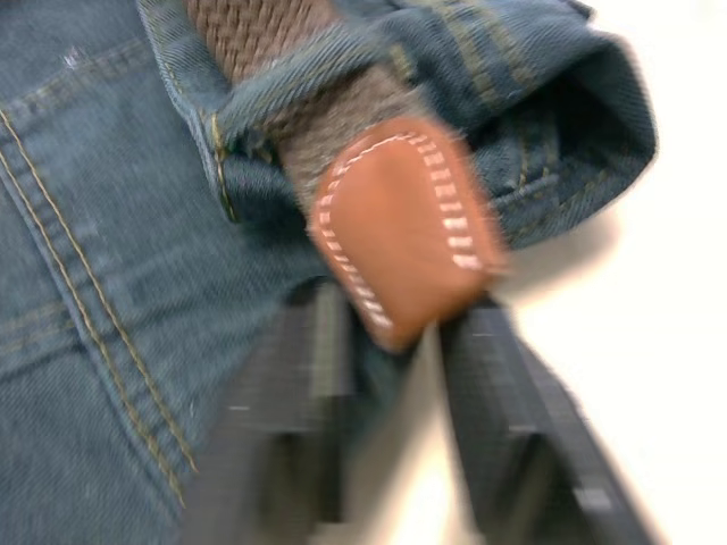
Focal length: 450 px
How far does point [414, 506] lie from the point of view of this shot? Report lengths in inches. A rough figure will do.
4 in
is point [102, 269] nearer to camera compared to point [39, 56]
Answer yes or no.
yes
Point [348, 170] — depth? Report lengths in inches. A rough figure will do.
3 in
